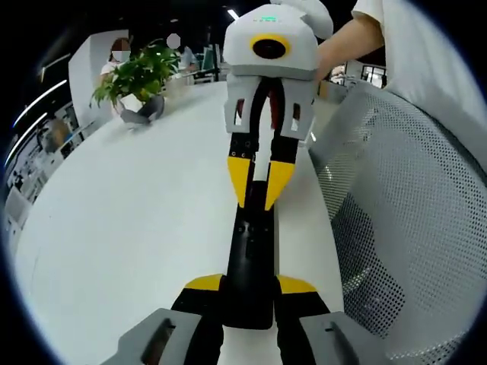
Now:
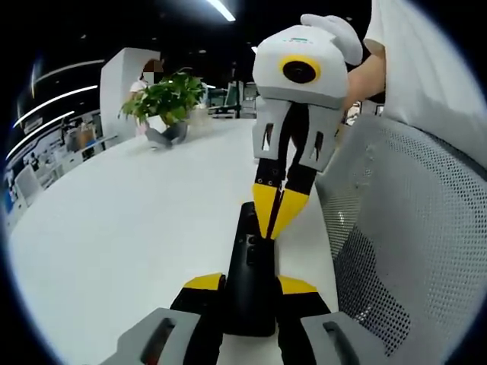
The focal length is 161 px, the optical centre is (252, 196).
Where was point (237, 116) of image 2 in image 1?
[216, 79]
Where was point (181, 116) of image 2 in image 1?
[156, 90]
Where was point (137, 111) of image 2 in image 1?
[109, 95]
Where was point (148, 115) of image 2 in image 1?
[121, 96]
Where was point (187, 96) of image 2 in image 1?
[161, 68]
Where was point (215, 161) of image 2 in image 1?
[198, 133]
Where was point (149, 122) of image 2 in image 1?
[123, 102]
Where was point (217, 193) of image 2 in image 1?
[205, 170]
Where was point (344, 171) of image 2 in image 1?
[337, 138]
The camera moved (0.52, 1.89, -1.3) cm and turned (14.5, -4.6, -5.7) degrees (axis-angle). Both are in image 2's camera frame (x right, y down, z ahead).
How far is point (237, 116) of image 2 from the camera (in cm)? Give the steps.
Match in image 1: (216, 79)
Lens distortion: too large to triangulate
Depth by eye ≈ 165.8 cm
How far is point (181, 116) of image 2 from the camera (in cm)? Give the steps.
Match in image 1: (156, 90)
Lens distortion: too large to triangulate
Depth by eye ≈ 52.4 cm
